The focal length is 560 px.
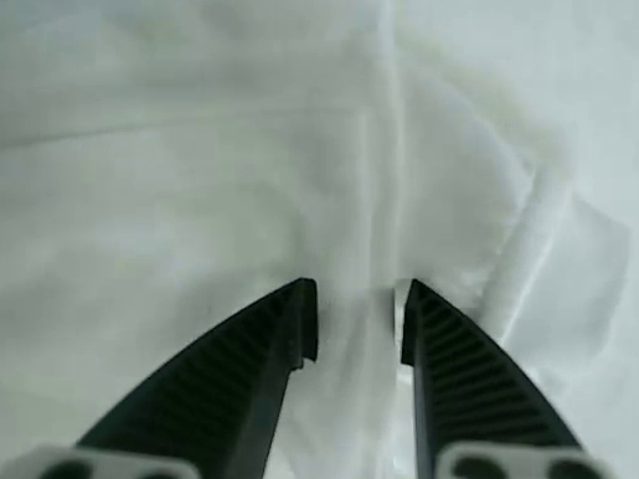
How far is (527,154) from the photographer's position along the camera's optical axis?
128 mm

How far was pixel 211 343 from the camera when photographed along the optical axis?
0.353ft

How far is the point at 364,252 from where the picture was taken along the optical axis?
0.135 m

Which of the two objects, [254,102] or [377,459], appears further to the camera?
[377,459]

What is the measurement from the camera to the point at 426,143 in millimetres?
126

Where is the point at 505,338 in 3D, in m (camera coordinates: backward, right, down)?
(-0.141, 0.047, 0.025)

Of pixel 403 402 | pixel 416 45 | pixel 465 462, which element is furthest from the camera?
pixel 403 402

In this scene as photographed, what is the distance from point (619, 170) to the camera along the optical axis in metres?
0.129

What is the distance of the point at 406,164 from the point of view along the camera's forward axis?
128 mm

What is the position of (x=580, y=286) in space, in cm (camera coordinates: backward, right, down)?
(-13.9, 6.5, 1.2)

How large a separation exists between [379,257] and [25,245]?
3.26 inches

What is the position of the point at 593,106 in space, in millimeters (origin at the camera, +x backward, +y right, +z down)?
(-123, 62, -30)

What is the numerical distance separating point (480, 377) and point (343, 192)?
53mm

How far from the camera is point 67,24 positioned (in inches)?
4.80

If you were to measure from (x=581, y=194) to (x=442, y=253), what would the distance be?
3.6cm

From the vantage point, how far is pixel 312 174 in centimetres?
12.9

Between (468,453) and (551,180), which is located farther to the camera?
(551,180)

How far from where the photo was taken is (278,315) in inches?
4.65

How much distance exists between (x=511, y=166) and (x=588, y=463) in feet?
0.232

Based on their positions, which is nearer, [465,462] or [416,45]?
[465,462]

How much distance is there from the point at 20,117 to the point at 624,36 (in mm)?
134

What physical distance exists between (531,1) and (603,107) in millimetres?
29

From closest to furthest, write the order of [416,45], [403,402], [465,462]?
[465,462] < [416,45] < [403,402]
